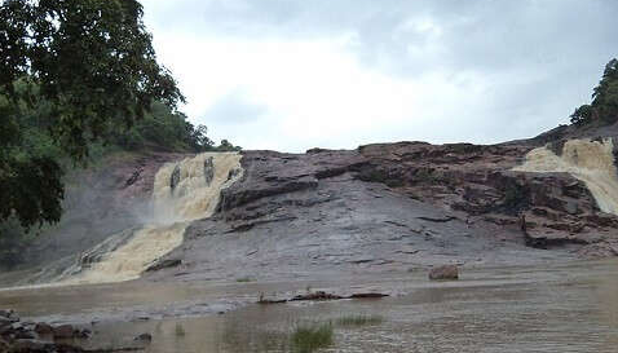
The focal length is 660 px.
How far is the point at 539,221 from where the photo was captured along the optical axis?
159 ft

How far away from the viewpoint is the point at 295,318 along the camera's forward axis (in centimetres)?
1588

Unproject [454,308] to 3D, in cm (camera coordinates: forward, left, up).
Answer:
(1642, -362, -329)

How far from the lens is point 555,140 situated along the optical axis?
67706 mm

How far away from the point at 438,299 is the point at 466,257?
25.0 m

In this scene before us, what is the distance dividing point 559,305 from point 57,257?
4622cm

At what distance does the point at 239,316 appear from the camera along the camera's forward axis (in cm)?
1732

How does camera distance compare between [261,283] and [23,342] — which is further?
[261,283]

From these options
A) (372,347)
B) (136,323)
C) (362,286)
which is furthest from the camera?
(362,286)

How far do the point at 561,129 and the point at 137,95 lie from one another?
64.4m

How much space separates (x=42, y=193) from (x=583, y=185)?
144 ft

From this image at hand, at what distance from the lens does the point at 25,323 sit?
16.5 metres

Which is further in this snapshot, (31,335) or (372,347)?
(31,335)

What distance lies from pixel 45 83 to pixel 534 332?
36.7 ft

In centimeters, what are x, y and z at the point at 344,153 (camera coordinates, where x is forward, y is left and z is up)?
(6174, -333, 218)

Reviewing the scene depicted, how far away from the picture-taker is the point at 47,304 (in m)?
26.1

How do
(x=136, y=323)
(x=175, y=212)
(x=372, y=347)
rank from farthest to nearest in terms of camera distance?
(x=175, y=212), (x=136, y=323), (x=372, y=347)

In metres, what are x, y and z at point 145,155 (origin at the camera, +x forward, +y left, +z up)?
(69.48, 17.41, 2.20)

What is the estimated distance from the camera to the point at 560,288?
67.7ft

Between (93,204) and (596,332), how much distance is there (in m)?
54.7

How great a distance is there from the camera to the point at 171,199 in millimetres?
58265

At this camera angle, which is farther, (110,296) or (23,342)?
(110,296)

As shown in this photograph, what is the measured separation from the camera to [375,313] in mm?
16094
